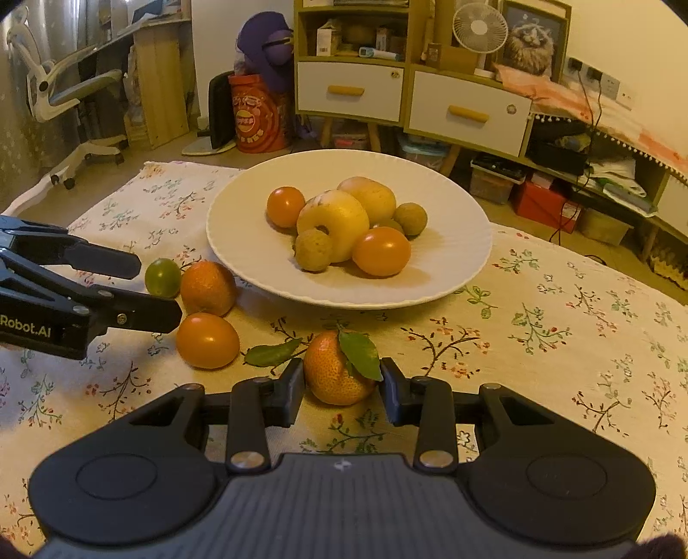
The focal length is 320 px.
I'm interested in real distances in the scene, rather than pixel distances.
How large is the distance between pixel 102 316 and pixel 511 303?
9.77 inches

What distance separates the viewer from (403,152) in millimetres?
1023

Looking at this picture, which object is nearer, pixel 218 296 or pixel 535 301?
pixel 218 296

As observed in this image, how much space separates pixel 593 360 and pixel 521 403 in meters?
0.17

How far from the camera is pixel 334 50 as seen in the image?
0.85 m

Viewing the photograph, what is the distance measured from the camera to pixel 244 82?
1.01 meters

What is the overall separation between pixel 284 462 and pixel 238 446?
0.01 metres

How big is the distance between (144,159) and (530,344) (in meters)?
1.71

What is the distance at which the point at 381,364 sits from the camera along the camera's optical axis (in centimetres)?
12.5

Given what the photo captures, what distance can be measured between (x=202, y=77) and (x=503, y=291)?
1.78 m

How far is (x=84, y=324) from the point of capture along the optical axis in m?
0.09

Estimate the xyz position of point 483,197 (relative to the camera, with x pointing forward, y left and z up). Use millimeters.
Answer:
(989, -490, 326)

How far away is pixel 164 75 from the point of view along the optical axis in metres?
1.21

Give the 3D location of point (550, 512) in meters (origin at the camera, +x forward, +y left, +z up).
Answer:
(0.035, -0.035, -0.037)

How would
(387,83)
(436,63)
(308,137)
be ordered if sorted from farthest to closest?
(308,137) → (387,83) → (436,63)

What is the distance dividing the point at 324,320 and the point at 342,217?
2.65 inches

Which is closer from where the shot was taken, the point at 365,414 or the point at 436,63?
the point at 365,414

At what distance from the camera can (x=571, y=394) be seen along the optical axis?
0.516 ft

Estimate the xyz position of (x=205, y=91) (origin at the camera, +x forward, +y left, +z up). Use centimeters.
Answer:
(135.9, 72.8, 107.8)

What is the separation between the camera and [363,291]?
0.18 meters

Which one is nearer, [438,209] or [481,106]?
[438,209]

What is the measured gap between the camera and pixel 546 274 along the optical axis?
0.779 ft

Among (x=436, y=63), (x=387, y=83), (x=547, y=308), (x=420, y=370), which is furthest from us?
(x=387, y=83)
